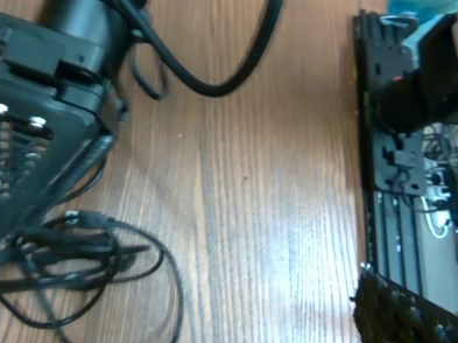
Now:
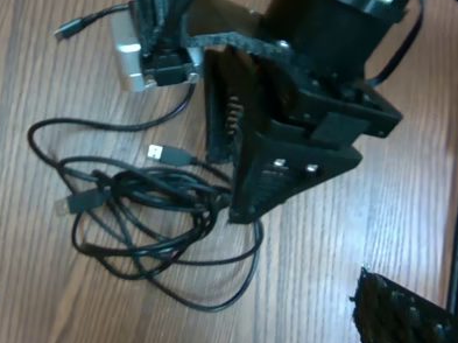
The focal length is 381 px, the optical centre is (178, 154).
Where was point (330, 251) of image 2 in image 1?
[259, 298]
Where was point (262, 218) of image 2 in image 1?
[191, 275]
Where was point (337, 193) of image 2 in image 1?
[258, 240]
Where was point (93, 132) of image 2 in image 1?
hidden
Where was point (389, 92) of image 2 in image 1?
[291, 141]
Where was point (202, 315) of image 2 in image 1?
out of view
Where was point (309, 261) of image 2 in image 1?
[240, 311]
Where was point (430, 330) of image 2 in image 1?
on the gripper
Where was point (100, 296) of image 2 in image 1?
out of view
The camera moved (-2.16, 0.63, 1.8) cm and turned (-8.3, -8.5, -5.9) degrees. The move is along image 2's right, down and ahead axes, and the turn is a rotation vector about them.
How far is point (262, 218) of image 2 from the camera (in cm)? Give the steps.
Match in image 1: (191, 275)
Lens distortion: small
Without the rotation = (191, 275) rotated by (8.3, 8.5, 5.9) degrees = (237, 221)
Disparity in x = 237 - 262 = -25 px
Pixels from centre = 237 - 178 = 59 px
Depth = (focal length * move right - pixels from centre * move ahead) / disparity = (381 * (-2.16) - 59 * 1.8) / (-25) = (-822.96 - 106.2) / (-25) = -929.16 / (-25) = 37.2 cm
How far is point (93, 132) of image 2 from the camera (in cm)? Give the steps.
Match in image 1: hidden, so can't triangulate
Estimated depth ≈ 36.1 cm
